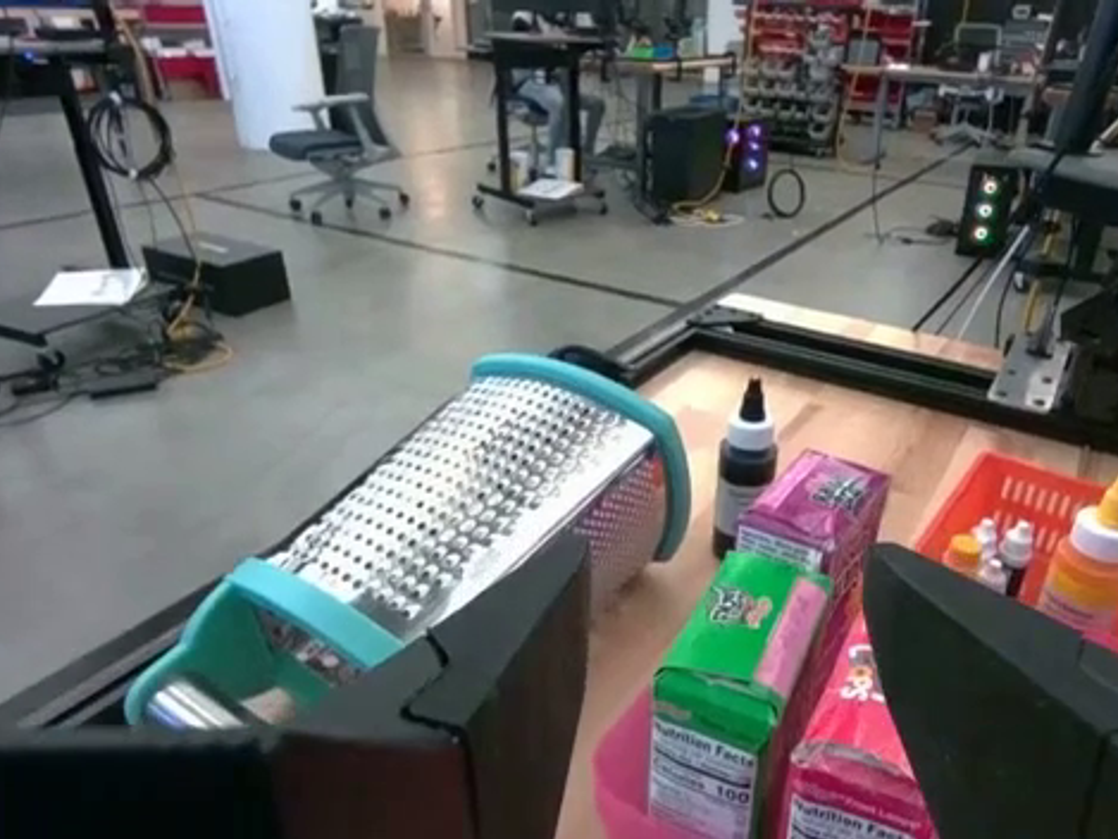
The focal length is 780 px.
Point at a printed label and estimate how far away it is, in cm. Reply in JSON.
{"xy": [697, 766], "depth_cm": 24.1}
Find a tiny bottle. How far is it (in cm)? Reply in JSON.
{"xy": [1016, 551], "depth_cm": 43.6}
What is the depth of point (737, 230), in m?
4.404
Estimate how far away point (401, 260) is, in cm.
375.9
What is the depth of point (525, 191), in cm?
451.1
